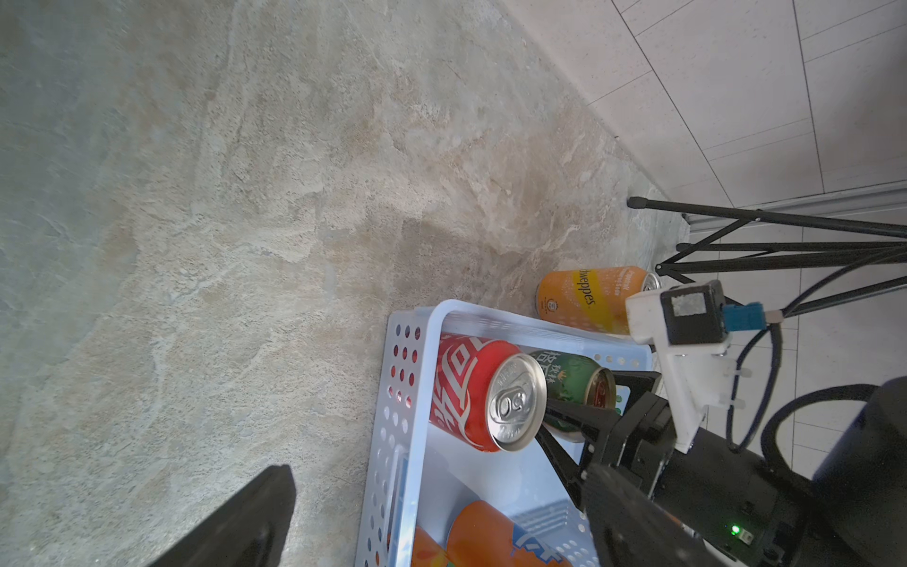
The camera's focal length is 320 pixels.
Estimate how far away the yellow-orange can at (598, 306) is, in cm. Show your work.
Physical span ~ 6.0 cm
Opposite edges: (598, 269), (598, 332)
Apparent span = 332 - 269 = 63 px
Distance = focal length * physical span / apparent span = 320 * 6.0 / 63 = 30.5 cm
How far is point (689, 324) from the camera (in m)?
0.195
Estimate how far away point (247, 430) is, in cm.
20.2
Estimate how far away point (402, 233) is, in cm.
26.7
